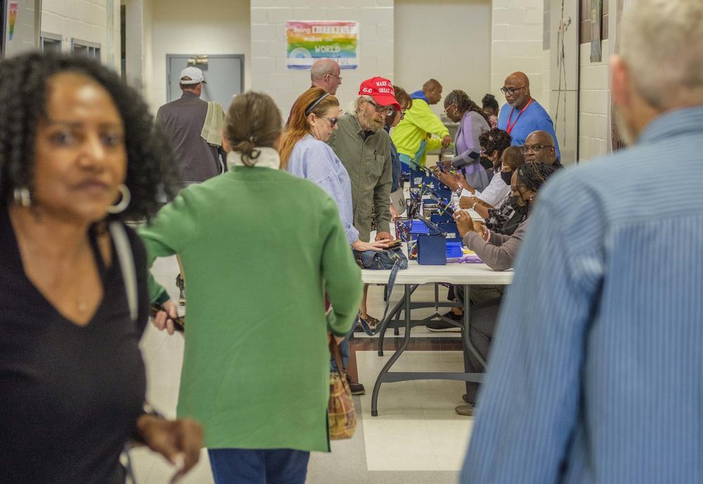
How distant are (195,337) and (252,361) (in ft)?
0.50

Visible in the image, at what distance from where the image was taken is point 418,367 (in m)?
5.46

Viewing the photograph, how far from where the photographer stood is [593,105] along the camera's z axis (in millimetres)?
7129

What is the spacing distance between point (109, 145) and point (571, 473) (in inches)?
29.5

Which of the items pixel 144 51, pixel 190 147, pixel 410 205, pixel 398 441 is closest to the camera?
pixel 398 441

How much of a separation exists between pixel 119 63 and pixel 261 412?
373 inches

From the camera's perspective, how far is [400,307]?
570 centimetres

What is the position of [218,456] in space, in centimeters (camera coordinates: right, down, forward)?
(-33, 54, 246)

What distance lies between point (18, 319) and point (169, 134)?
425 mm

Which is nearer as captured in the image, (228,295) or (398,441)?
(228,295)

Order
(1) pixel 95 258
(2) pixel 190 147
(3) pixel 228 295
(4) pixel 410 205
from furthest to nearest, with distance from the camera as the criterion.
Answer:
(2) pixel 190 147, (4) pixel 410 205, (3) pixel 228 295, (1) pixel 95 258

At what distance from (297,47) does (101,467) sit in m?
10.6

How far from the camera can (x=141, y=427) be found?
1.46 m

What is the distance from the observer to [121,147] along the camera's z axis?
53.4 inches

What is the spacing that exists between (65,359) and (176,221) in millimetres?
1084

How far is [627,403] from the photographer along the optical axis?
1210mm

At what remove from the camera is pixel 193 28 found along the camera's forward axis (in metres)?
13.9

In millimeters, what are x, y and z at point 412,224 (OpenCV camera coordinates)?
(320, -94, 5180)

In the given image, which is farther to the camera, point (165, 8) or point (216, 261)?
point (165, 8)

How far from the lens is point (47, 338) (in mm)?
1316

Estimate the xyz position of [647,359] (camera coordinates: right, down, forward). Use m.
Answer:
(0.36, 0.14, 1.21)

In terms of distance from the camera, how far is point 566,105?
788 cm
